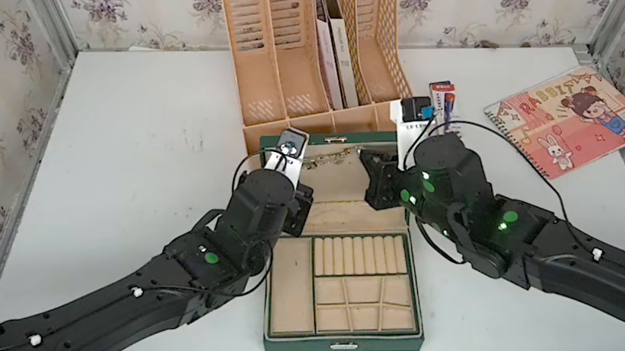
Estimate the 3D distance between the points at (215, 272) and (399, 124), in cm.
28.6
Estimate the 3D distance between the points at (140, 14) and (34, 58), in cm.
22.9
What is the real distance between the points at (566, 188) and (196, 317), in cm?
73.1
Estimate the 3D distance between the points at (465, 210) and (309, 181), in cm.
32.4
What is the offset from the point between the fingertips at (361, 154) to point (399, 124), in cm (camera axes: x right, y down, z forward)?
4.0, -4.6, -9.0
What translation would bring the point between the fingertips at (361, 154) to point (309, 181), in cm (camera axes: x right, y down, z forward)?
-7.6, 5.0, 7.3
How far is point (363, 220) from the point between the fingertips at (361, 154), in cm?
16.4
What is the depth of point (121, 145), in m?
1.067
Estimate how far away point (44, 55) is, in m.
1.174
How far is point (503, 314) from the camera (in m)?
0.860
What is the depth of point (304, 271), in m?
0.865
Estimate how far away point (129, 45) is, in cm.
124.6
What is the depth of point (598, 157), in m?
1.049
